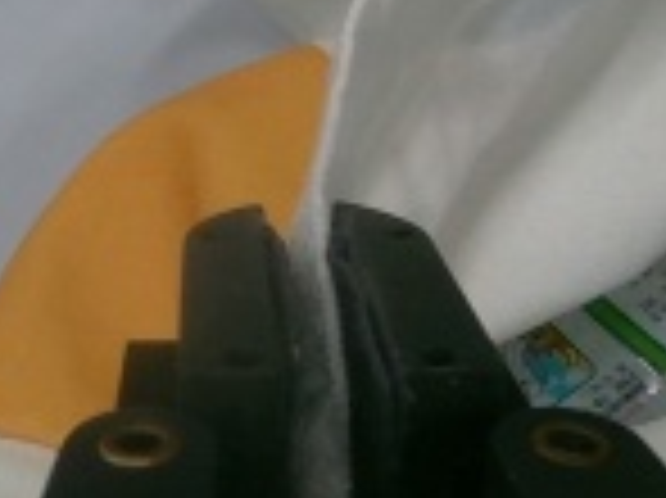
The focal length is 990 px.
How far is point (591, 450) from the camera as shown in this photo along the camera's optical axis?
0.074 m

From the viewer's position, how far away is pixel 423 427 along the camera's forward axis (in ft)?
0.252

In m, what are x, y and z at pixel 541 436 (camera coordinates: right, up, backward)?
(0.015, -0.014, -0.074)

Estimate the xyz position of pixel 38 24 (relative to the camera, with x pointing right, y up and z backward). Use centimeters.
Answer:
(-9.1, 6.9, -29.4)

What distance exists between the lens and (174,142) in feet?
0.638

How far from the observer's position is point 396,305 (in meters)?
0.088

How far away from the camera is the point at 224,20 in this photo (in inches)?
11.74

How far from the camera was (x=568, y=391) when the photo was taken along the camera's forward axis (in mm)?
226

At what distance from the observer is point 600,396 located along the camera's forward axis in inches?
8.89

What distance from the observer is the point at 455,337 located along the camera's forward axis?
0.083 m

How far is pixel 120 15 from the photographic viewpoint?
298 mm
